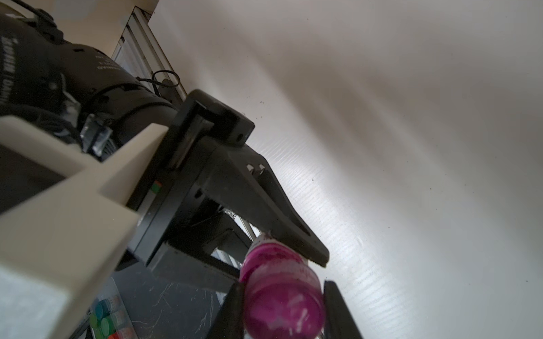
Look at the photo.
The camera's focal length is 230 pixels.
Prompt: Need depth of pixel (443, 332) from the camera.
A) 20.9cm
B) 75.9cm
C) 49.3cm
D) 32.1cm
Response: A)

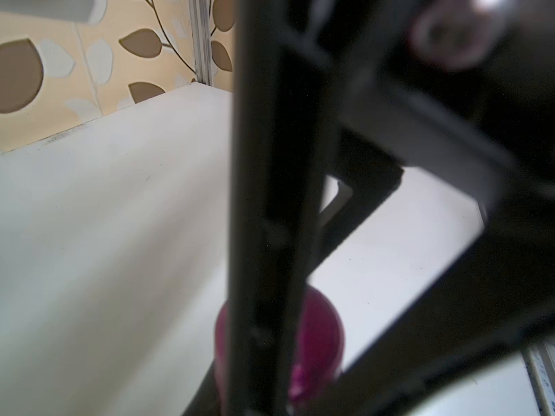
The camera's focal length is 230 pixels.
Prompt: Need depth of pixel (407, 256) from the camera.
A) 14.1cm
B) 29.5cm
C) 129.6cm
D) 61.8cm
Response: B)

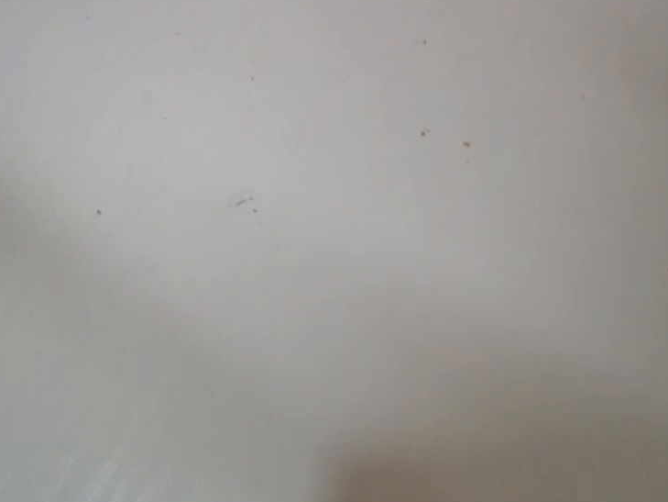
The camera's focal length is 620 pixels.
Prompt: Need depth of pixel (277, 442) from the camera.
A) 7.2cm
B) 12.2cm
C) 4.3cm
D) 20.7cm
Response: B)

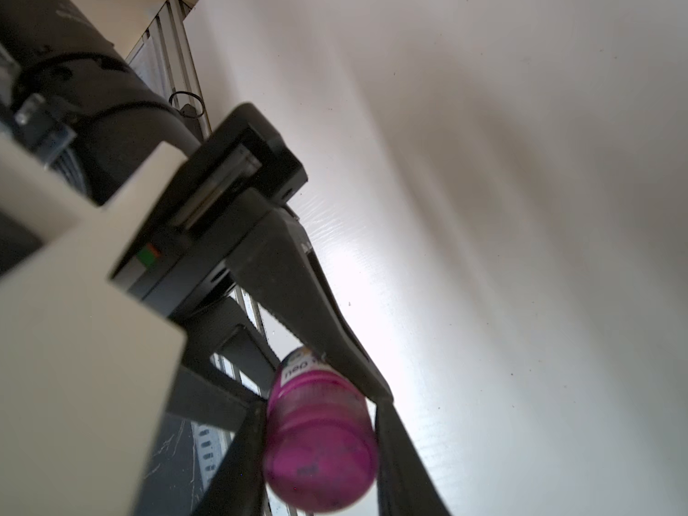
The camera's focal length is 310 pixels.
Prompt: Need depth of pixel (648, 72) from the camera.
A) 7.3cm
B) 19.5cm
C) 11.9cm
Response: B)

